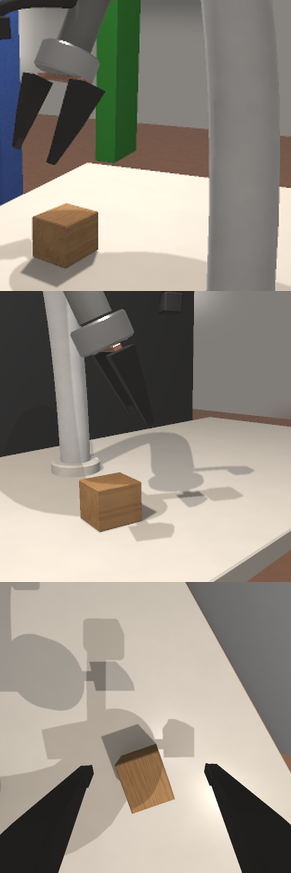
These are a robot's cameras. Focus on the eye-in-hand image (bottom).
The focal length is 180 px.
In the gripper's forward direction, the gap from the tips to the block near (x=143, y=778) measures 6 cm.
To line the gripper up with the block near (x=143, y=778), it should move 1 cm left and 6 cm down.
